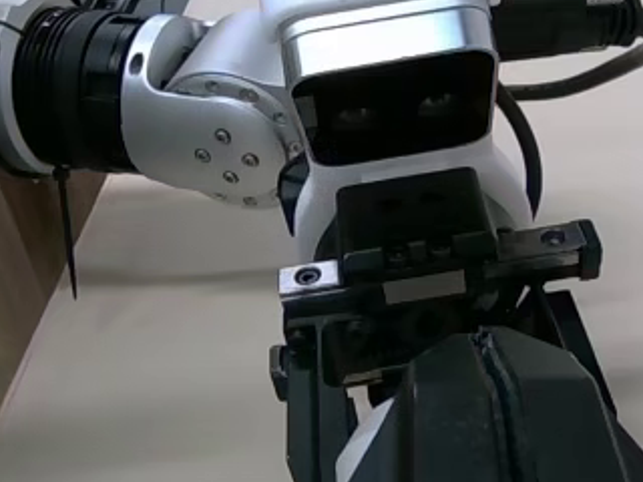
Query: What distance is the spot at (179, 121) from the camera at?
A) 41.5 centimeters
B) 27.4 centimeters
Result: B
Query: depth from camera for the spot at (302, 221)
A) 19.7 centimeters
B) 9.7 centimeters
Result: A
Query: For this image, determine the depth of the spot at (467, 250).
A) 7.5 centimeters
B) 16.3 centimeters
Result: B
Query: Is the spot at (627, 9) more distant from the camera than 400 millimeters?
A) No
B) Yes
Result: A
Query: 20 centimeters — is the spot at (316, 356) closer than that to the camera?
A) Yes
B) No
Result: A
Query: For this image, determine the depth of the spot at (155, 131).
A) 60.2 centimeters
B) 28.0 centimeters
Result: B
